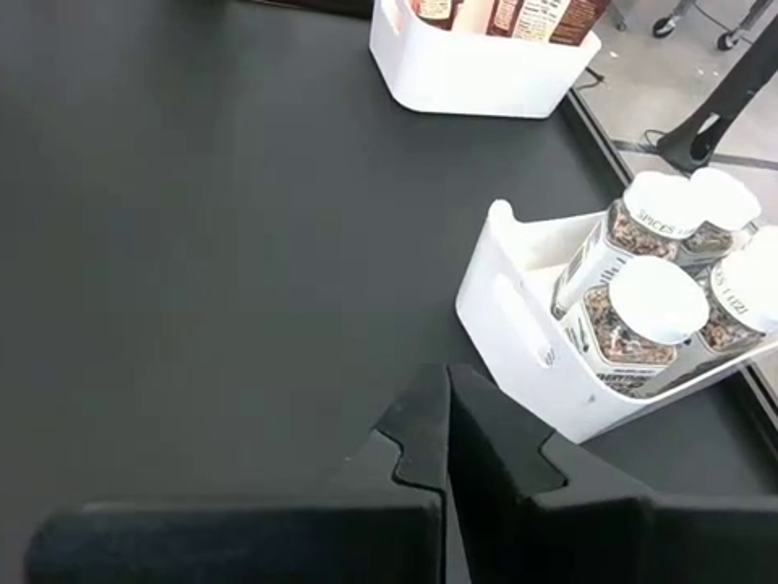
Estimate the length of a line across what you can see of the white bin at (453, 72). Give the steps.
Real span ≈ 20.2 cm
Opposite edges: (370, 48), (573, 84)
Span in the image = √((573 − 370)² + (84 − 48)²) = 206 px
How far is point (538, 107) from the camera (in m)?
0.528
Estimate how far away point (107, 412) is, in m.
0.256
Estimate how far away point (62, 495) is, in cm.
23.0
